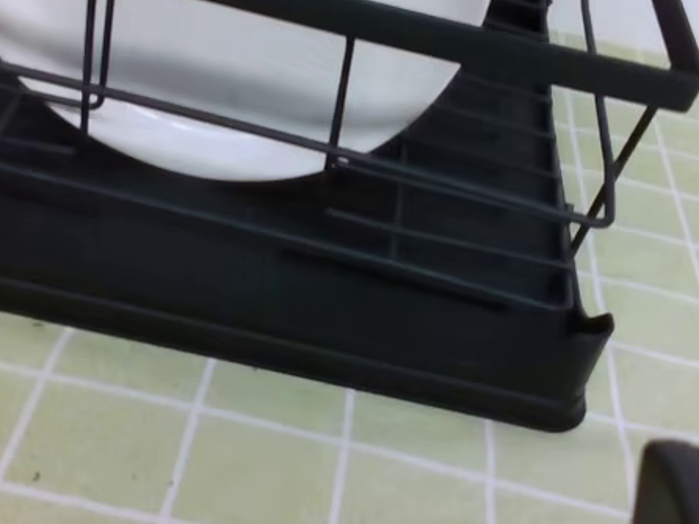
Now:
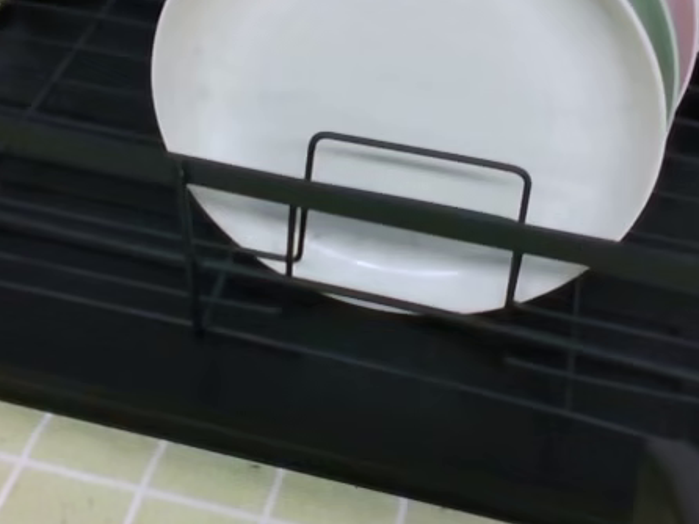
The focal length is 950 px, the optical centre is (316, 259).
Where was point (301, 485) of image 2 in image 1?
[92, 343]
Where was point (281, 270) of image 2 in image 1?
[79, 120]
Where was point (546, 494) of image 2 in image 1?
[368, 349]
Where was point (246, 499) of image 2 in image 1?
[24, 354]
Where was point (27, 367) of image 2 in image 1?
out of view
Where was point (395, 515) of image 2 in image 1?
[201, 373]
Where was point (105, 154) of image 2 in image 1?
out of view
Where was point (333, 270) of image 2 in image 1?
[141, 128]
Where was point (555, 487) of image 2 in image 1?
[378, 342]
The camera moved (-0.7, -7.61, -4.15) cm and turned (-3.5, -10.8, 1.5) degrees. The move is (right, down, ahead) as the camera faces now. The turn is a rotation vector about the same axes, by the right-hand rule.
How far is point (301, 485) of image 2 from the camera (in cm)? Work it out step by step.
Same point in image 1: (92, 343)
Lens distortion: small
With the camera's turn undone = (92, 343) rotated by (3.5, 10.8, -1.5) degrees = (277, 287)
Parallax in y = 287 - 485 = -198 px
Pixels from centre = 287 - 259 = 28 px
Depth = (focal length * move down - pixels from centre * move ahead) / parallax = (950 * (-7.61) - 28 * (-4.15)) / (-198) = (-7229.5 - (-116.2)) / (-198) = -7113.3 / (-198) = 35.9 cm
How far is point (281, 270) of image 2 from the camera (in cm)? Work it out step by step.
Same point in image 1: (79, 120)
Lens distortion: small
With the camera's turn undone = (79, 120) rotated by (3.5, 10.8, -1.5) degrees = (257, 69)
Parallax in y = 69 - 270 = -201 px
Pixels from centre = 69 - 259 = -190 px
Depth = (focal length * move down - pixels from centre * move ahead) / parallax = (950 * (-7.61) - (-190) * (-4.15)) / (-201) = (-7229.5 - 788.5) / (-201) = -8018 / (-201) = 39.9 cm
